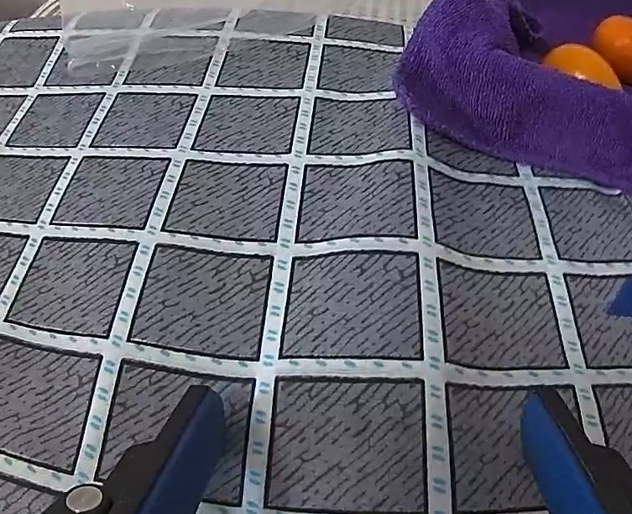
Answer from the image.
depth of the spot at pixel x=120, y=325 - 13 centimeters
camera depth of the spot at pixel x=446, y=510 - 10 centimeters
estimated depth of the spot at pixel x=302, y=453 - 11 centimeters
